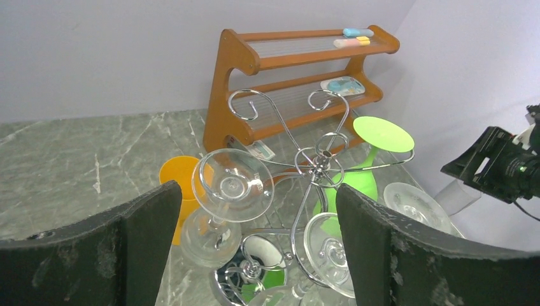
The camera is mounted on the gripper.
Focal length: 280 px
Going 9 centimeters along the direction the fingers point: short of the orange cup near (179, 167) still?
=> yes
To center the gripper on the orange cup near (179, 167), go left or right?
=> Left, I think.
